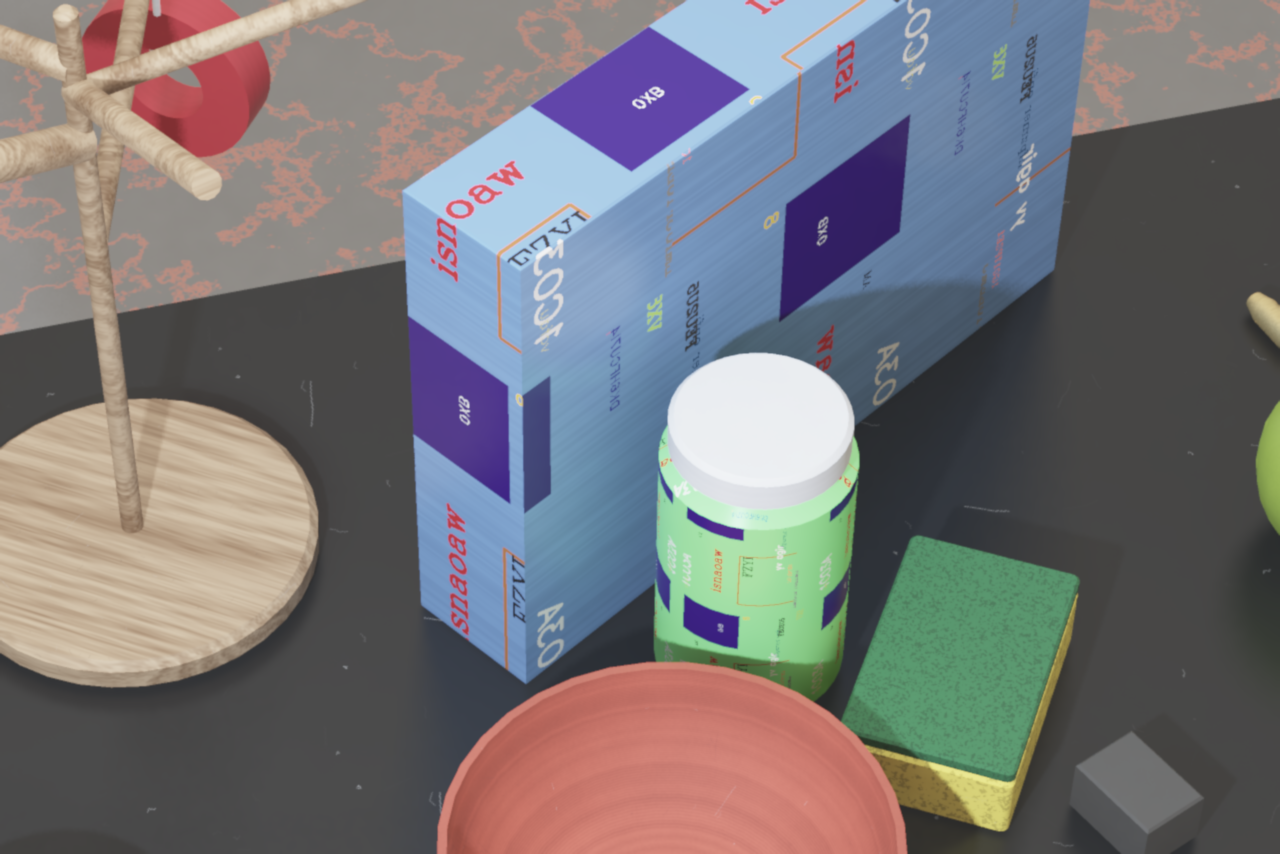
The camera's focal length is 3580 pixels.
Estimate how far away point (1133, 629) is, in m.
1.307
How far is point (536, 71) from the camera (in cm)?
275.3
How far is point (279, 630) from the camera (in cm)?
130.1
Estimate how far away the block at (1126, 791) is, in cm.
123.1
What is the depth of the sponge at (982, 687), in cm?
123.8
